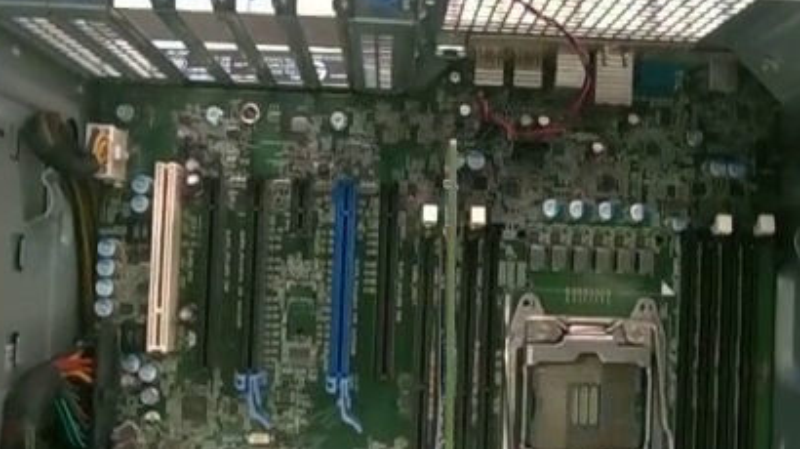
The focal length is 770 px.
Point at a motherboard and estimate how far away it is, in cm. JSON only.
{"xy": [324, 383], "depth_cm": 35.9}
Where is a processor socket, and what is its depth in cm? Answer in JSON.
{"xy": [586, 418], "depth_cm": 36.1}
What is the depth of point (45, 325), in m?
0.325
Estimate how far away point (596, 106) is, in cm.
34.1
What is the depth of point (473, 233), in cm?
35.9
